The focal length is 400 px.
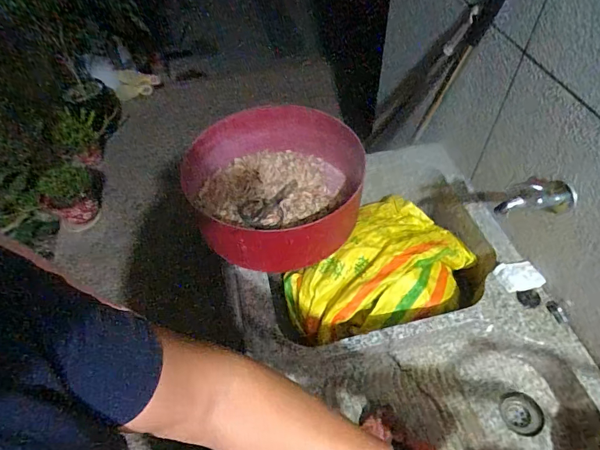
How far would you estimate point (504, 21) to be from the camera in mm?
692

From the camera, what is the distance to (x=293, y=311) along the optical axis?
2.700ft

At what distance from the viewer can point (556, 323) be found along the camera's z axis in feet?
2.187

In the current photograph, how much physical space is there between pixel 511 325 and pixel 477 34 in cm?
52.3

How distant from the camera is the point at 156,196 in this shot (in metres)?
0.725

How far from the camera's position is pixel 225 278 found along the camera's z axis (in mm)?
750

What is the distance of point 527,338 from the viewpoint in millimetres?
657

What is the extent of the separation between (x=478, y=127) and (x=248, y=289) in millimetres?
576

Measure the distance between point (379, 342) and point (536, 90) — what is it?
0.485 m

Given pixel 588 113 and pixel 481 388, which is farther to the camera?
pixel 481 388

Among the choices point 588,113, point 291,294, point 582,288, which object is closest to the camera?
point 588,113

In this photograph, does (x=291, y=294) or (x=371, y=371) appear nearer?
(x=371, y=371)

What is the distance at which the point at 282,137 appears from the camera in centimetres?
85.2

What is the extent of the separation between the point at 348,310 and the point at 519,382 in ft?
1.041

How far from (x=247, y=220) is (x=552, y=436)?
623mm

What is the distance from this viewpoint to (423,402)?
2.188 ft

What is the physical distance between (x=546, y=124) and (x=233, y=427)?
2.122ft

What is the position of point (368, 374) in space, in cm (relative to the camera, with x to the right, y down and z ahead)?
(11.5, 25.1, 66.8)

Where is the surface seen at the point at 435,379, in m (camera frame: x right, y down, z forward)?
(0.236, 0.269, 0.697)

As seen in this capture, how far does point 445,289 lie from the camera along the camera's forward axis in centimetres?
79.9

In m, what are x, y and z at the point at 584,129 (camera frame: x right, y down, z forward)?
(0.411, -0.137, 0.578)

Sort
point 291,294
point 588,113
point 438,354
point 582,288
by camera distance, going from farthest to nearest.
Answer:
point 291,294, point 438,354, point 582,288, point 588,113

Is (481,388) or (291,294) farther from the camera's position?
(291,294)
